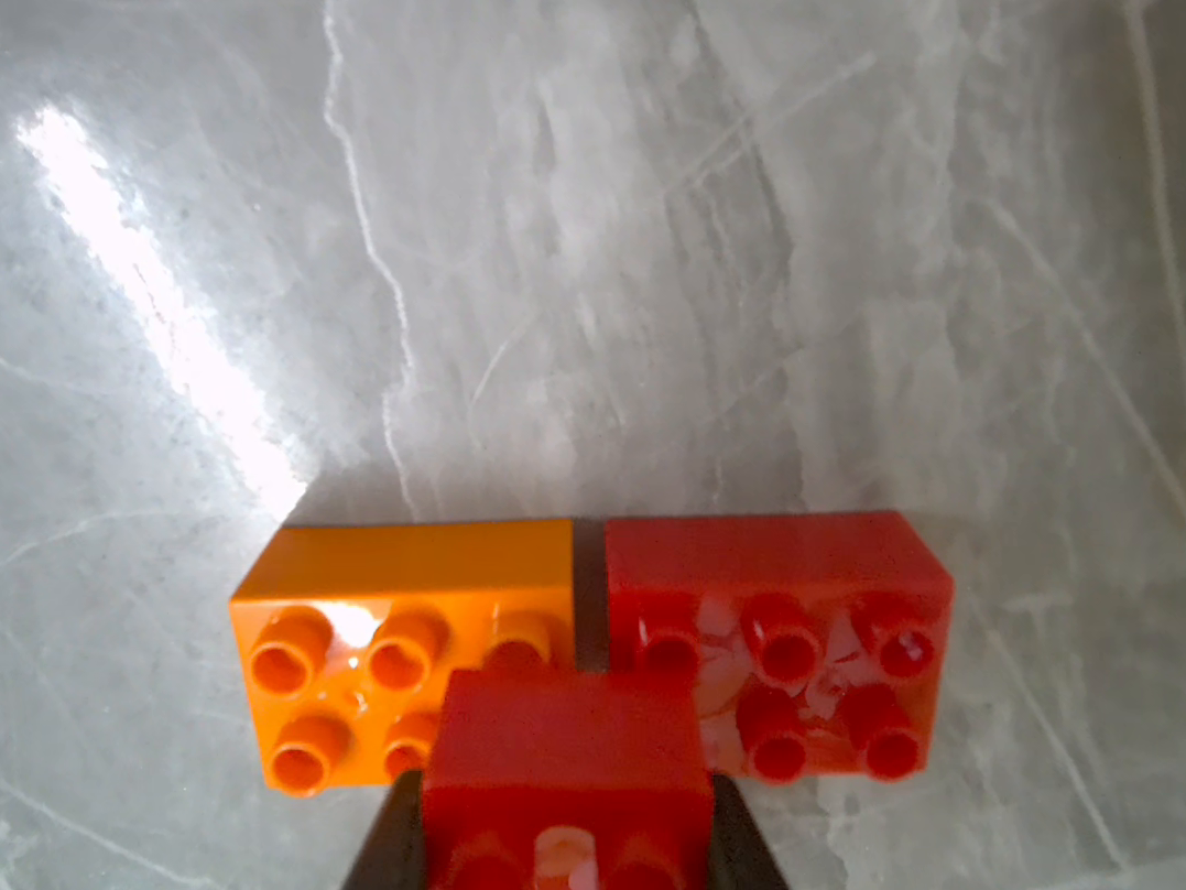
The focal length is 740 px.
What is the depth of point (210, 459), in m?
0.12
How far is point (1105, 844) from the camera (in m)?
0.14
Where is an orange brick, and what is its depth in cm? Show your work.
Position in the image: (360, 609)
Edge pixels: (243, 662), (573, 654)
Span in the image = sqrt((573 - 243)^2 + (662 - 654)^2) = 330 px
Real span: about 4.6 cm
Distance from the camera = focal length * real span / span in the image = 740 * 4.6 / 330 = 10.3 cm
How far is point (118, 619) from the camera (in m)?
0.13
